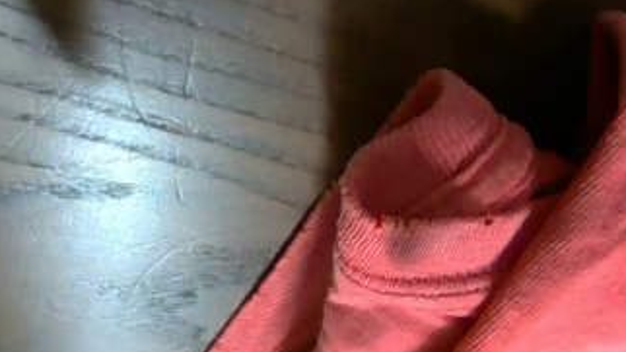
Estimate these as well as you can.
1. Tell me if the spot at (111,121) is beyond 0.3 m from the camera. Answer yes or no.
no
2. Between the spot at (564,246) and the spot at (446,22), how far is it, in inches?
1.9 in
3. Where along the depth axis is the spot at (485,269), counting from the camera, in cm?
12.4 cm
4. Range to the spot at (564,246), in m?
0.118 m
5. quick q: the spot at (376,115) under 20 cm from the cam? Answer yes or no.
yes
